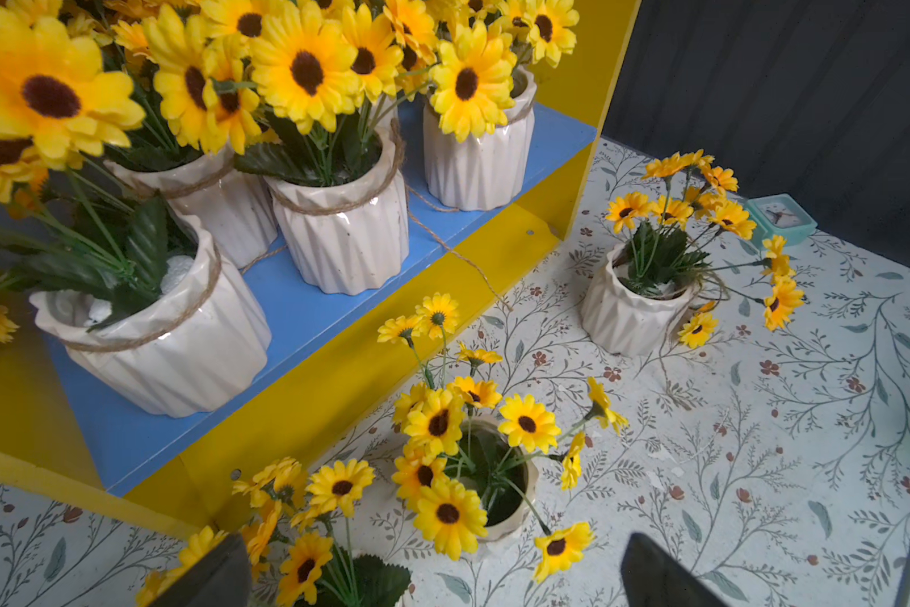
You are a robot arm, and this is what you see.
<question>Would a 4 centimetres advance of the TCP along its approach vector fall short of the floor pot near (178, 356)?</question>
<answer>Yes</answer>
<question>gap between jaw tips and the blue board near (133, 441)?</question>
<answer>Around 22 centimetres</answer>
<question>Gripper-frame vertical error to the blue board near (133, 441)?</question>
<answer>Down: 7 centimetres</answer>
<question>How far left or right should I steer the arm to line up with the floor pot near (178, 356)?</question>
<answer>Left: 13 centimetres</answer>
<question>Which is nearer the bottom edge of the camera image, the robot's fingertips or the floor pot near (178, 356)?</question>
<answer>The robot's fingertips</answer>
